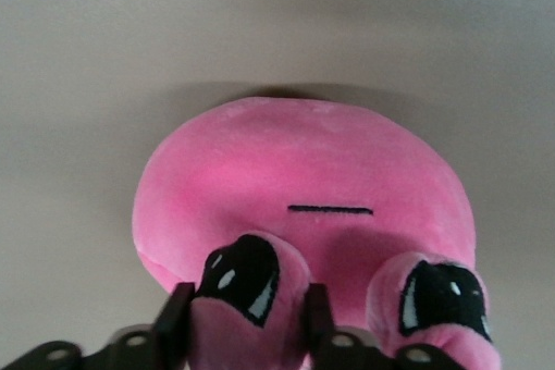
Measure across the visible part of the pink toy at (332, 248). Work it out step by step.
Physical size ≈ 16.1 cm
Opposite edges: (147, 268), (474, 233)
Size in pixels = √((474 - 147)² + (268 - 233)²) = 329 px
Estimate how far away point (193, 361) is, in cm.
13.0
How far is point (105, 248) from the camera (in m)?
0.331
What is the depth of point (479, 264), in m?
0.352
